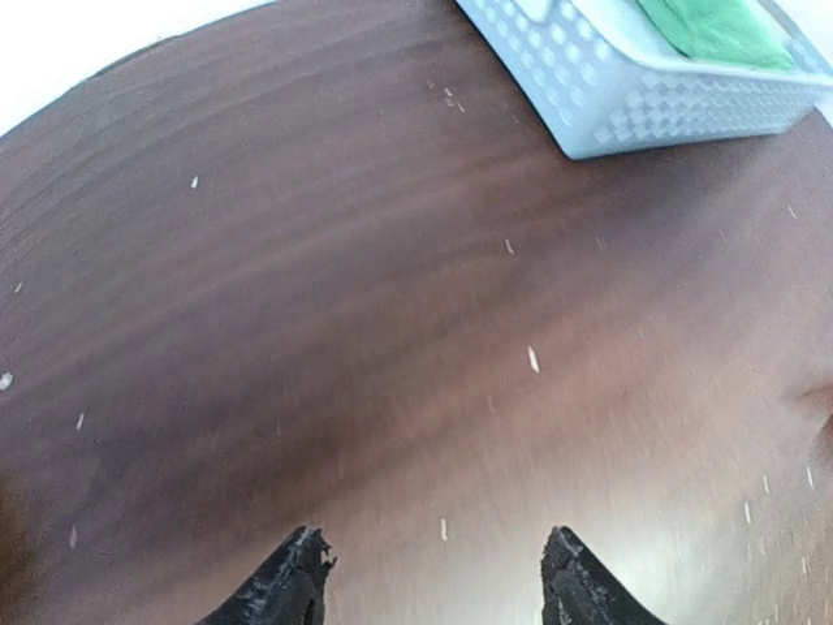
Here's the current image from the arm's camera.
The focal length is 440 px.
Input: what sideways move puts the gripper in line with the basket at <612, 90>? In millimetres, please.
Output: 80 mm right
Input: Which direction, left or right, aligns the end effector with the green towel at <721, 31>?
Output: right
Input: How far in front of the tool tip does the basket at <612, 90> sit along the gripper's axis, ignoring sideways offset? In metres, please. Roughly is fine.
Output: 0.13 m
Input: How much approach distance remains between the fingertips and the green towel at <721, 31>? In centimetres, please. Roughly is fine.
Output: 25 cm
